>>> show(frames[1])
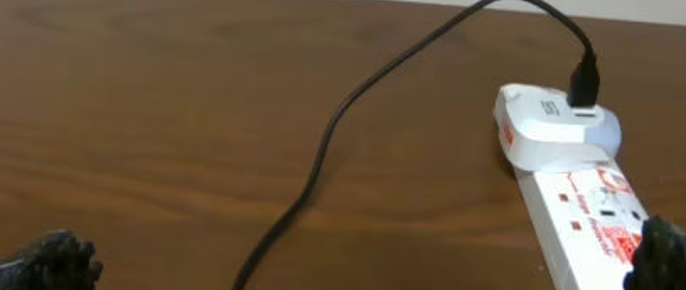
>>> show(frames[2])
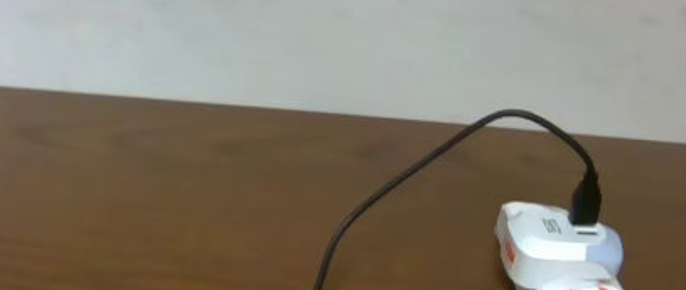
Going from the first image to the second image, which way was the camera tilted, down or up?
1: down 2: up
2

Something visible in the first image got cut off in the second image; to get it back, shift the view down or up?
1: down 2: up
1

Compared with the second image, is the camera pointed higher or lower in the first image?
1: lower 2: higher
1

